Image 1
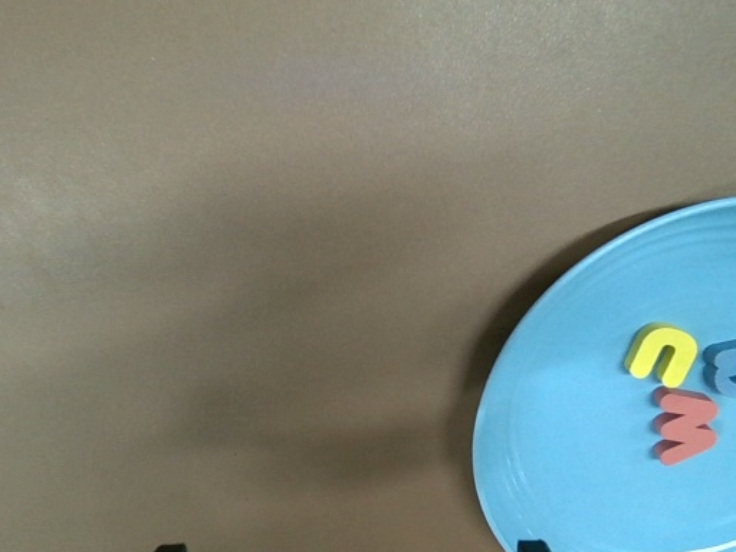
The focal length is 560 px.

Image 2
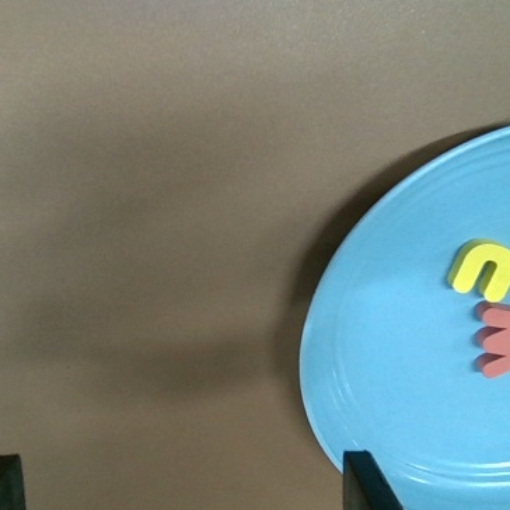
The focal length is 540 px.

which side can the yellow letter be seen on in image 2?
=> Right.
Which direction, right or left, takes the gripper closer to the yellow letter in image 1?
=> Right.
